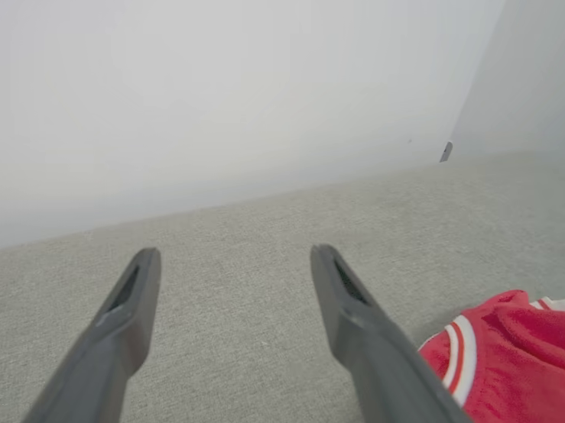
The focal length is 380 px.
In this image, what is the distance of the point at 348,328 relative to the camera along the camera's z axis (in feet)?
0.259

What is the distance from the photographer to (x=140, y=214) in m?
0.531

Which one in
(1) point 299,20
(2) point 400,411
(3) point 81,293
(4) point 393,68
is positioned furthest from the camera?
(4) point 393,68

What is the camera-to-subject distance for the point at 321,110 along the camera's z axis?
1.943 feet

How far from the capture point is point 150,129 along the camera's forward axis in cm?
47.0

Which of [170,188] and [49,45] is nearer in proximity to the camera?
[49,45]

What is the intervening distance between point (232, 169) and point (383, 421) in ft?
1.724

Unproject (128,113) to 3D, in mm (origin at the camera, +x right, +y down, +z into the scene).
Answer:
(-189, -121, 442)

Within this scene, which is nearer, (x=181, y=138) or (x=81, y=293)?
(x=81, y=293)

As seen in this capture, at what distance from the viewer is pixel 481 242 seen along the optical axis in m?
0.410

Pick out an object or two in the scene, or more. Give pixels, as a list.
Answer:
- garment (539, 379)

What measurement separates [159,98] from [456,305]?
388mm

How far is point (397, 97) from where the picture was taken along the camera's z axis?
656mm

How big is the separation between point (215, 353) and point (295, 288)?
3.53 inches

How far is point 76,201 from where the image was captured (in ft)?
1.548

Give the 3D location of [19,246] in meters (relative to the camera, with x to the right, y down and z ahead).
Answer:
(-0.259, 0.035, 0.342)

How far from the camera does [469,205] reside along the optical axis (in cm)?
47.5

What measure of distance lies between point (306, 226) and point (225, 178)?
0.216 metres
